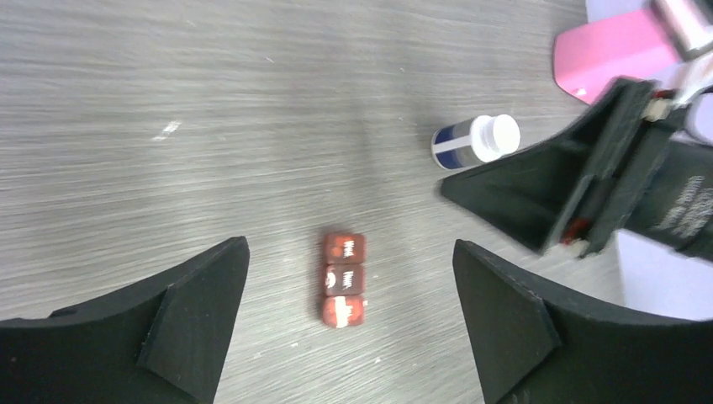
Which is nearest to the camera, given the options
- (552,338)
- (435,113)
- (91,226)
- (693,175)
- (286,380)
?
(552,338)

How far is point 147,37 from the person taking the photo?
0.286 meters

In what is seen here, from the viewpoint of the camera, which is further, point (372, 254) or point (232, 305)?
point (372, 254)

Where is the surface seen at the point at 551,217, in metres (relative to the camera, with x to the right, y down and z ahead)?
(0.111, 0.008, 0.206)

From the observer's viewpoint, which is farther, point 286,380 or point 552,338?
point 286,380

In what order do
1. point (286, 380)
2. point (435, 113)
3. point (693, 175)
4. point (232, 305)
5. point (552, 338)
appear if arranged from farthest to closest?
point (435, 113)
point (286, 380)
point (693, 175)
point (232, 305)
point (552, 338)

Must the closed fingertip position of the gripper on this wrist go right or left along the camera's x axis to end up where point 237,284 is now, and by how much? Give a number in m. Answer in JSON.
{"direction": "left", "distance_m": 0.042}

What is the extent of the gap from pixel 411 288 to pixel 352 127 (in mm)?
186

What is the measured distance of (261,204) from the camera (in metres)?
0.325

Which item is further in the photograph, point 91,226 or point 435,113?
point 435,113

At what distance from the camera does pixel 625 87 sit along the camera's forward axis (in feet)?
0.554

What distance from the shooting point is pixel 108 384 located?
66 mm

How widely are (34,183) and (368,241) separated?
0.273m

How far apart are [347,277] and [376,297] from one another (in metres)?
0.057

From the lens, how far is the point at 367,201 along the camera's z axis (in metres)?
0.380

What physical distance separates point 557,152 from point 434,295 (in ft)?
0.845

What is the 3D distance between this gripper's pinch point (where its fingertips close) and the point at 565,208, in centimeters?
12.9

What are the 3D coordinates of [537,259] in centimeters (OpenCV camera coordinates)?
(25.9, 8.1, 51.6)

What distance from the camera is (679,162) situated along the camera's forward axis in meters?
0.182

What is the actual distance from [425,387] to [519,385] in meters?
0.354

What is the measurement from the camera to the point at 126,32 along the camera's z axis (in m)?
0.279

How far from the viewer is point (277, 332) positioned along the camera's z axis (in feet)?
1.066

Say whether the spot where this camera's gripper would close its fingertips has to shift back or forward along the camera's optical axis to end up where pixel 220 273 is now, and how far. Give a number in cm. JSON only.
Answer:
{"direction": "back", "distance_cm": 2.9}

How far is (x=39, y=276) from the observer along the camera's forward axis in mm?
245

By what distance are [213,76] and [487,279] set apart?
0.288 meters

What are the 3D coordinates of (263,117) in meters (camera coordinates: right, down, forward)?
(-0.084, -0.077, 0.330)

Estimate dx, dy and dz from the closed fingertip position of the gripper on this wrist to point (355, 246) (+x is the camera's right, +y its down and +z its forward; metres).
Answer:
(0.002, 0.023, 0.194)
